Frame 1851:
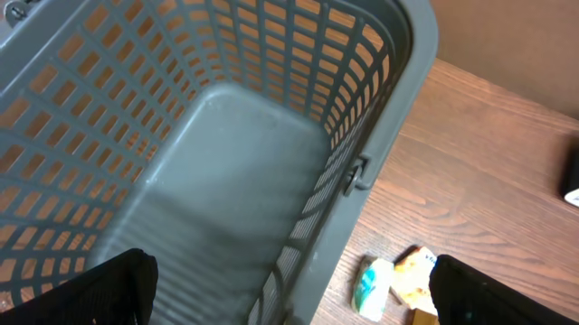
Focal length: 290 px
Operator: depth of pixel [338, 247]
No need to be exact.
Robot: roughly 159 millimeters
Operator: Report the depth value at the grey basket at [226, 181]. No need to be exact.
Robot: roughly 456 millimeters
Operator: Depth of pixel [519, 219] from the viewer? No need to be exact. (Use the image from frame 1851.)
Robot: roughly 451 millimeters
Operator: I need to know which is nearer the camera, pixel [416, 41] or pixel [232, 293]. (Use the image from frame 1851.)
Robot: pixel [416, 41]
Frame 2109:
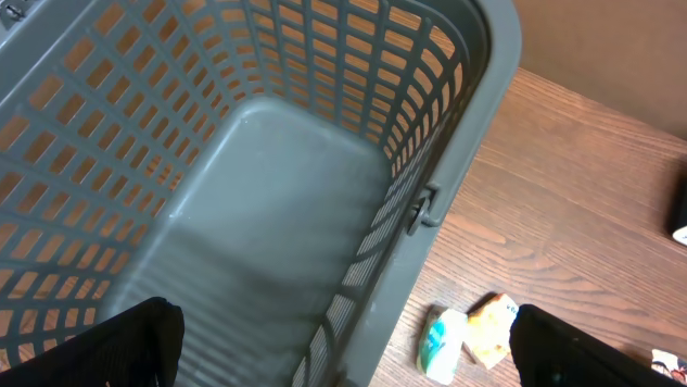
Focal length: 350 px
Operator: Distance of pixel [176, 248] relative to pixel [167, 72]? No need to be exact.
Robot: roughly 215 millimeters
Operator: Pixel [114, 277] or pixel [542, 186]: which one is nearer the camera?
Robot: pixel [114, 277]
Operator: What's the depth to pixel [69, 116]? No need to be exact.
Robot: roughly 285 millimeters
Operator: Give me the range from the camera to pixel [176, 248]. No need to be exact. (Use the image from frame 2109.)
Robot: roughly 442 millimeters
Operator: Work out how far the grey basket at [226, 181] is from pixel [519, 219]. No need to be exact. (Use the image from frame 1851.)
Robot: roughly 458 millimeters
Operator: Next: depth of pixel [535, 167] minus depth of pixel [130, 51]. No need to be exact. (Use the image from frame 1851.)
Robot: roughly 146 millimeters
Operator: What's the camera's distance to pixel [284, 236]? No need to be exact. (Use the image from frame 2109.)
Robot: roughly 447 millimeters
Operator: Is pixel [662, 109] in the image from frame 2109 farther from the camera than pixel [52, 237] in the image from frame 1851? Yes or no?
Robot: yes
